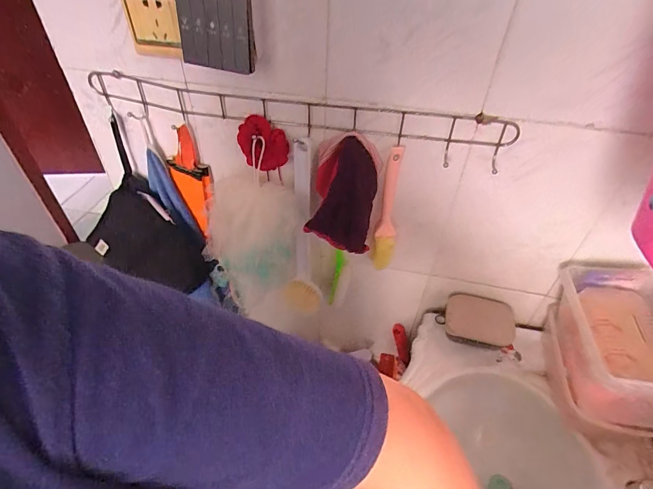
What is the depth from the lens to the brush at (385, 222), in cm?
53.9
